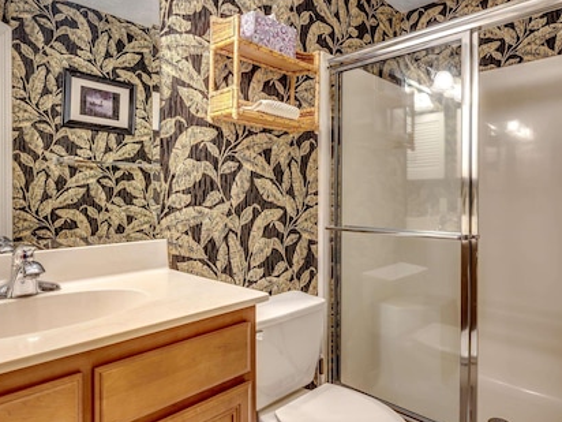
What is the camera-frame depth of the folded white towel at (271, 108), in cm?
158.8
